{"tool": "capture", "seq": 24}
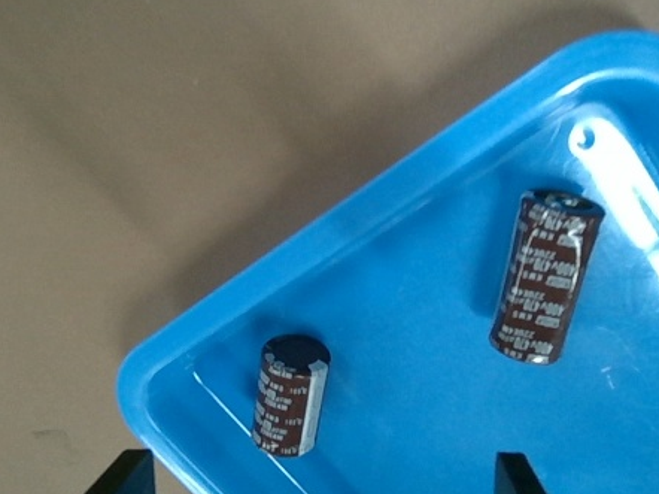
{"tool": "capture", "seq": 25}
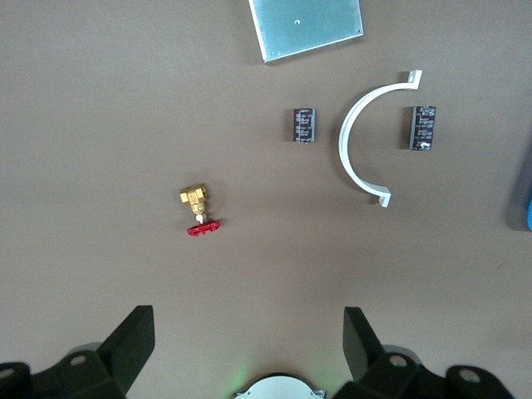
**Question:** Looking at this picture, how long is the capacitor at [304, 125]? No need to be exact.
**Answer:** 47 millimeters

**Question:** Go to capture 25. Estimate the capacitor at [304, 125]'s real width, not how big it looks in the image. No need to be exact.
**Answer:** 29 millimeters

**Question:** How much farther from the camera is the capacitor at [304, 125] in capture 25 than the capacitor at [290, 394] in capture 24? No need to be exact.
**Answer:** 215 millimeters

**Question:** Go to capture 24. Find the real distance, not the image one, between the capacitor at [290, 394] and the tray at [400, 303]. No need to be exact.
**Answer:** 60 millimeters

